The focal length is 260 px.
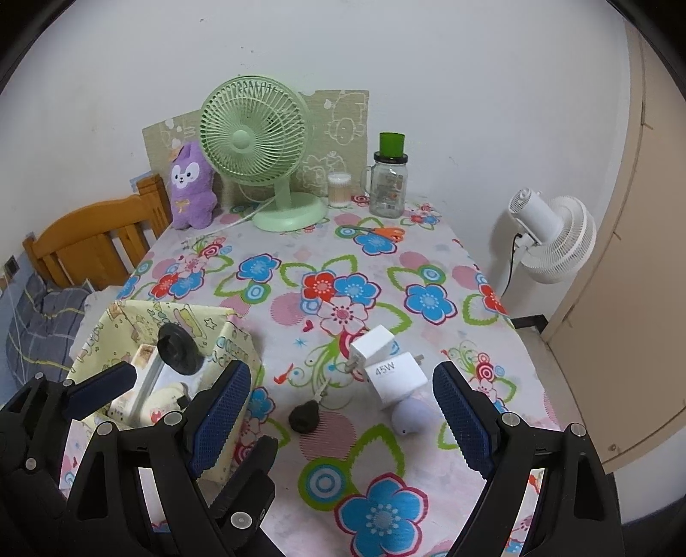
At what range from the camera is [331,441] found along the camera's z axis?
0.778 feet

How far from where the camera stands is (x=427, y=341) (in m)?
0.326

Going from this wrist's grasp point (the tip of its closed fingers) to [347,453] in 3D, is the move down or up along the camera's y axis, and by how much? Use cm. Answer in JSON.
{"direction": "down", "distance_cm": 12.3}

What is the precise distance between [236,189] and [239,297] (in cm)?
39.2

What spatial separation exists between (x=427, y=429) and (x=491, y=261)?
2.653 feet

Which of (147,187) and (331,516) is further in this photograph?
(147,187)

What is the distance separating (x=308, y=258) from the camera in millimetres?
462

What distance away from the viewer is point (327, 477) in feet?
0.687

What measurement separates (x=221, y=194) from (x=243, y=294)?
15.60 inches

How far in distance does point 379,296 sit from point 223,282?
0.850 ft

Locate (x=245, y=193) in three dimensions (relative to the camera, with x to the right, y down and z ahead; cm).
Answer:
(-25.7, -27.0, 64.3)

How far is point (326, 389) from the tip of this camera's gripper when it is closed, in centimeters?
17.1

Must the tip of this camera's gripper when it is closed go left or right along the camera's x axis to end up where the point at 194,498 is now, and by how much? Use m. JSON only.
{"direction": "left", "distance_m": 0.036}

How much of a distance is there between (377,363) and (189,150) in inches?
25.17

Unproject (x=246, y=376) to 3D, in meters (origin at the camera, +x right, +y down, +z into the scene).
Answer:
(-0.043, 0.038, 0.109)

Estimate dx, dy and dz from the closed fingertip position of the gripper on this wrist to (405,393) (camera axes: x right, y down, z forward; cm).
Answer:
(6.5, 6.6, 12.2)

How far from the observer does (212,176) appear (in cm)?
53.7

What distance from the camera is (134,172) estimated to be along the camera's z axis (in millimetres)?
531

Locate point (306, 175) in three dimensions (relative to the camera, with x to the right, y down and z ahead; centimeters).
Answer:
(-8.9, -30.3, 62.9)

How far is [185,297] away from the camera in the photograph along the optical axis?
0.395 m

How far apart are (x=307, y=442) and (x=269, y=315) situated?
18.8cm

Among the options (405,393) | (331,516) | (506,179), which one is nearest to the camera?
(331,516)

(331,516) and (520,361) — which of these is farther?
(520,361)

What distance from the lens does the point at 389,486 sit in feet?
0.655

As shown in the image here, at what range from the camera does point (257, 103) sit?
12.78 inches

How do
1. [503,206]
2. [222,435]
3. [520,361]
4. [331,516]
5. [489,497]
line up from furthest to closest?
[503,206] > [520,361] > [331,516] > [222,435] > [489,497]

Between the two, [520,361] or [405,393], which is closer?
[405,393]
